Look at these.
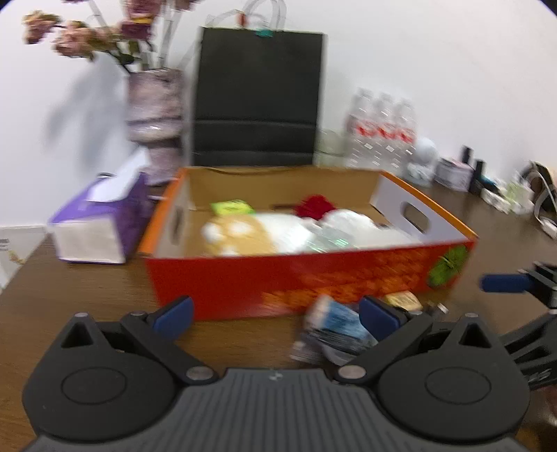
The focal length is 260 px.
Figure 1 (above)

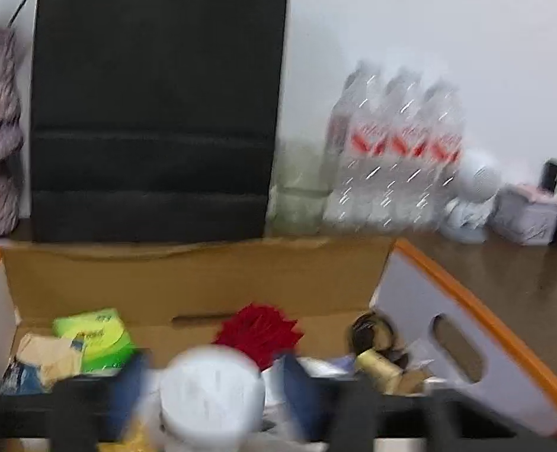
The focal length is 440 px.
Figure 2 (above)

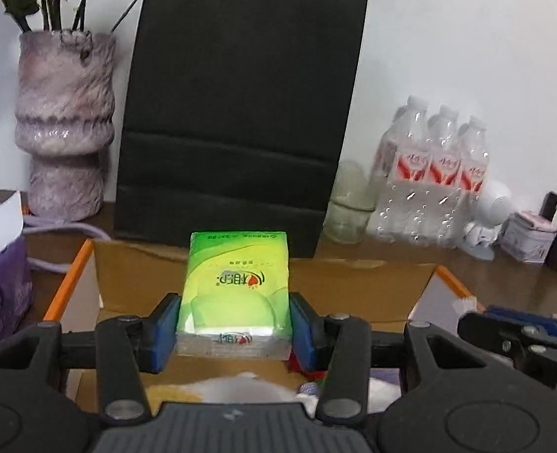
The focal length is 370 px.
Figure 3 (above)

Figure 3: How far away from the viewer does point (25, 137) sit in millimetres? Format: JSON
{"answer_mm": 351}
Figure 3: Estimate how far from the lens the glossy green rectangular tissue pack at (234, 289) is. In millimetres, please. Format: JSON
{"answer_mm": 152}
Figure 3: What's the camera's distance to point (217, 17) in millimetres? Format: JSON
{"answer_mm": 354}
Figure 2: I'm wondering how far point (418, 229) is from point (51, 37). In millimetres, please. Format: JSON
{"answer_mm": 544}
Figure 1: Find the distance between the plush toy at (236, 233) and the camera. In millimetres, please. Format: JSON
{"answer_mm": 234}
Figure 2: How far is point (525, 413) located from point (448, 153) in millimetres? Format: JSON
{"answer_mm": 428}
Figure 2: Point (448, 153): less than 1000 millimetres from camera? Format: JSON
{"answer": true}
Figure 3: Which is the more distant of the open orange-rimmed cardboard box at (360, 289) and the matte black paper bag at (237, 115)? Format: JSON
{"answer": "matte black paper bag"}
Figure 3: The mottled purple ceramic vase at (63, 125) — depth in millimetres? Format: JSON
{"answer_mm": 356}
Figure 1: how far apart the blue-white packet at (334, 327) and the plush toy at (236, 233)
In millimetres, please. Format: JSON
{"answer_mm": 119}
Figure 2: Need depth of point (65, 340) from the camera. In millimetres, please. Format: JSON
{"answer_mm": 239}
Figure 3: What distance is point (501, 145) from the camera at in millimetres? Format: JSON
{"answer_mm": 590}
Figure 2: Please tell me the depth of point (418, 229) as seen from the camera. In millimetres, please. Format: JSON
{"answer_mm": 644}
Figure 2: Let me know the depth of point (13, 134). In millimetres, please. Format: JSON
{"answer_mm": 407}
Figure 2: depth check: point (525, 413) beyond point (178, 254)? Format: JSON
{"answer": false}
